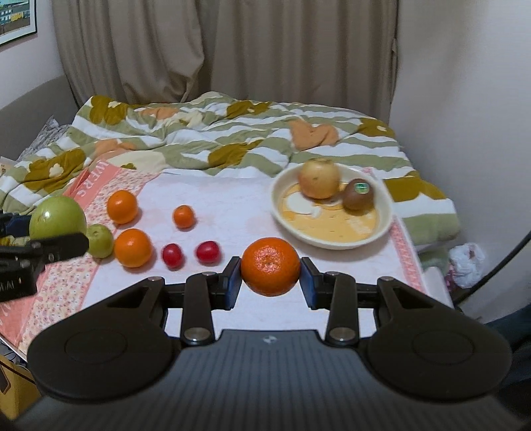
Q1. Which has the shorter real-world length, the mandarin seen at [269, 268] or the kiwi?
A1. mandarin

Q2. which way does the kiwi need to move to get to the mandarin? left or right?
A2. left

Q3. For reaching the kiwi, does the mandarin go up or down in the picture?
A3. up

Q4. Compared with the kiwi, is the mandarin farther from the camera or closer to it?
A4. closer

